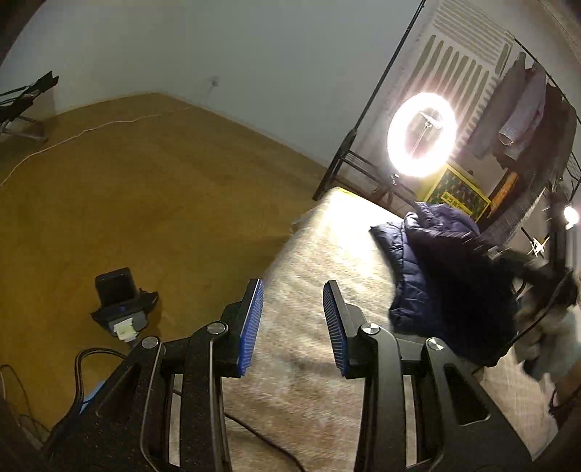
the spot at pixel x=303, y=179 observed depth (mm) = 1251
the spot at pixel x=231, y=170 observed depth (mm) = 1044
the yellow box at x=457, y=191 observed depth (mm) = 848
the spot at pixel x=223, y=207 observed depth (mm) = 816
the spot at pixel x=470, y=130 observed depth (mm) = 734
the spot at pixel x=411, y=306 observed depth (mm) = 262
